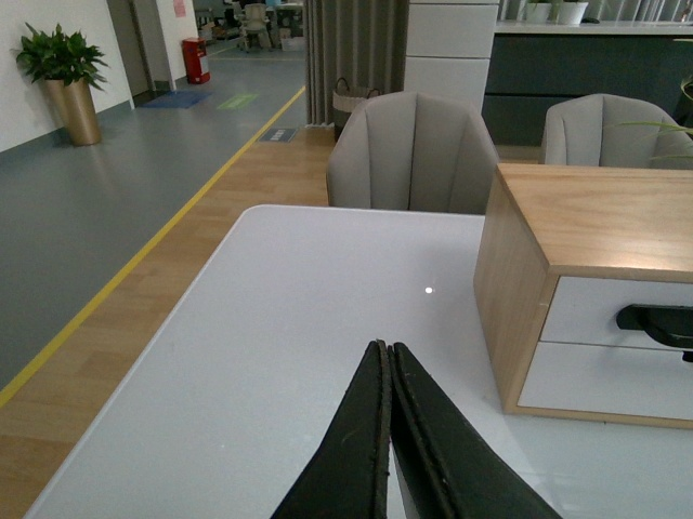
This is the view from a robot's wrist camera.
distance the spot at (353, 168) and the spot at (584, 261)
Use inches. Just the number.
27.5
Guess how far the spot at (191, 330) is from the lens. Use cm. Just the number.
64.2
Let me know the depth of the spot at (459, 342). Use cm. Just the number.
61.2
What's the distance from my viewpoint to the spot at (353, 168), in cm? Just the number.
101.7
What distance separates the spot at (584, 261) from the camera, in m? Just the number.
0.386
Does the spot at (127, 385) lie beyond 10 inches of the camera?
yes
